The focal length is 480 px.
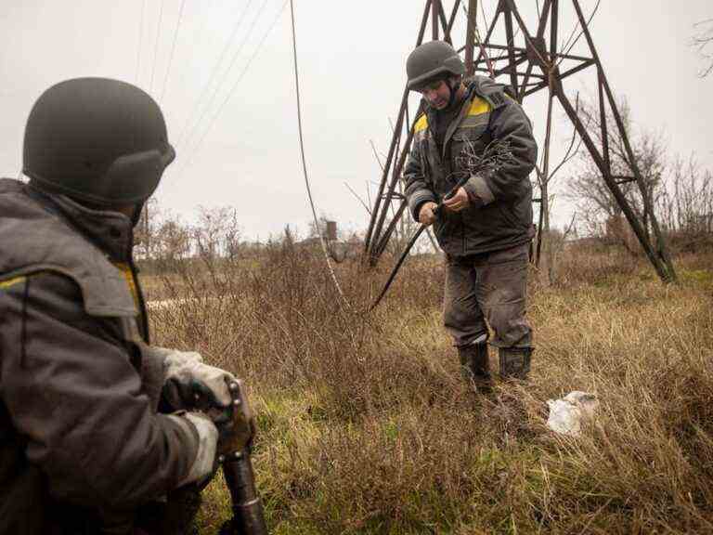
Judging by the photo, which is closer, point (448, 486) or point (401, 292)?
point (448, 486)

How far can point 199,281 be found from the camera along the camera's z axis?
4.03 meters

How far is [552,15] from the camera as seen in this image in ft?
18.7

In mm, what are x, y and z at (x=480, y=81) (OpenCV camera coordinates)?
(769, -1154, 3002)

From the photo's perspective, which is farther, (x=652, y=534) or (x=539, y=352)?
(x=539, y=352)

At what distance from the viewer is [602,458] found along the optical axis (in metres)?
1.81

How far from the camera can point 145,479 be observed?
37.6 inches

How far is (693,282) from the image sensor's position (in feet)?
21.0

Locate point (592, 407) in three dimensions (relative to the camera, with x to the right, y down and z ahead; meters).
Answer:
(1.10, 0.65, 2.26)

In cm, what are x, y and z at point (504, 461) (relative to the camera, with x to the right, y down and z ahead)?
(64, 83, 208)

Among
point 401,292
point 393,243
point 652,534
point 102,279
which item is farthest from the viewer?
point 393,243

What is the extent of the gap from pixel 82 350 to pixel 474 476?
5.14 feet

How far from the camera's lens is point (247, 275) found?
13.9ft

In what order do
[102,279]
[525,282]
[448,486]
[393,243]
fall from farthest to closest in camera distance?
[393,243]
[525,282]
[448,486]
[102,279]

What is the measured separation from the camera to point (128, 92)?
120 centimetres

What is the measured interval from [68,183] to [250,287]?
3.06 metres

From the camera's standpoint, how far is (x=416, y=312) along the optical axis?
5066 mm

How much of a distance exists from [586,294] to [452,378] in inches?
141

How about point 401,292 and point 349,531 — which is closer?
point 349,531

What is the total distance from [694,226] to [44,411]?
59.4 feet

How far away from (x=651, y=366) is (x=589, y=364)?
0.45 metres

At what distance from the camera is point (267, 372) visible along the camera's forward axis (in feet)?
10.9

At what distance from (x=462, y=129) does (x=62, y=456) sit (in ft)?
8.73
